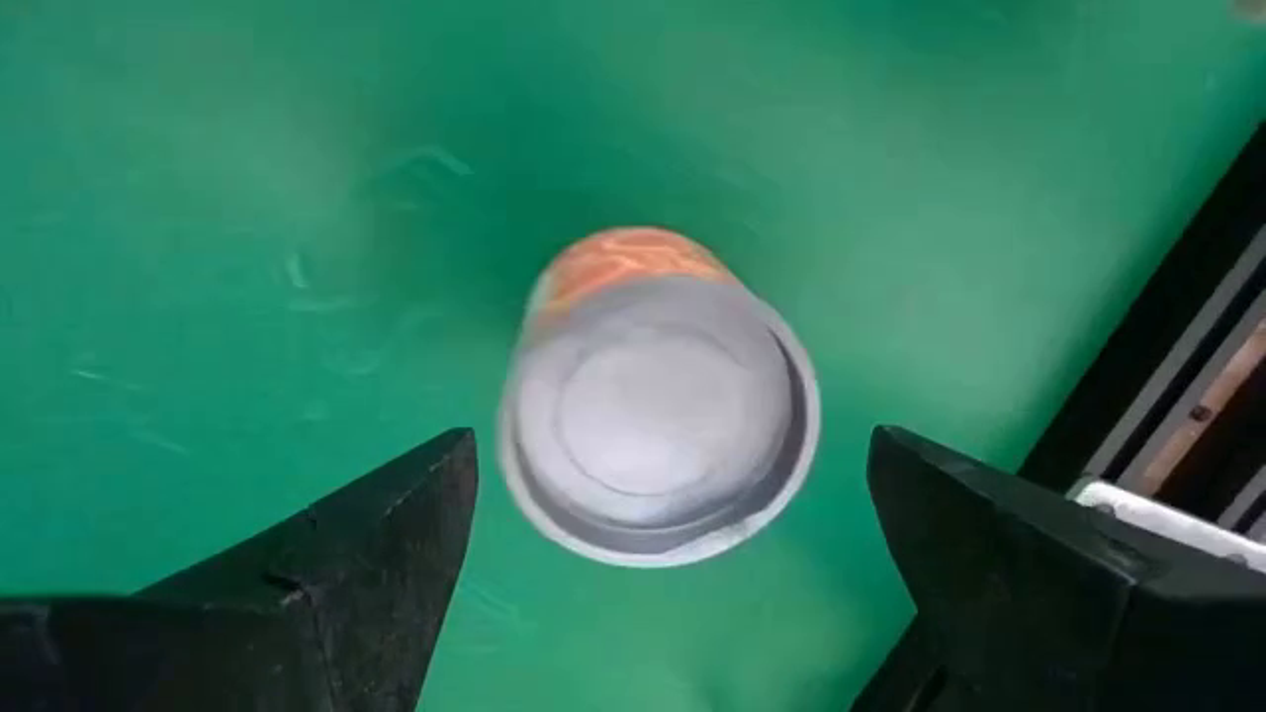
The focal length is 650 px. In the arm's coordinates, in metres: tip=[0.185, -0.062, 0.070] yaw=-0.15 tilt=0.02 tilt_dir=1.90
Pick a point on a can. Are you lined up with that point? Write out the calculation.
Can: pixel (657, 495)
Where the gripper would land: (661, 324)
Offset right in the picture ≈ -0.004 m
Offset up in the picture ≈ -0.016 m
Picture right, in the arm's axes = (cos(yaw), sin(yaw)) = (cos(-0.15), sin(-0.15)) = (0.989, -0.149)
Picture up, in the arm's axes = (-sin(yaw), cos(yaw)) = (0.149, 0.989)
Move = offset right · picture right + offset up · picture up = -0.004 · (0.989, -0.149) + (-0.016) · (0.149, 0.989) = (-0.006, -0.015) m
New position = tip + move = (0.185, -0.062) + (-0.006, -0.015) = (0.179, -0.077) m
Length of the move = √((-0.006)² + (-0.015)²) = 0.016 m
Lined up (within 0.02 m)? 0.016 < 0.02, so yes
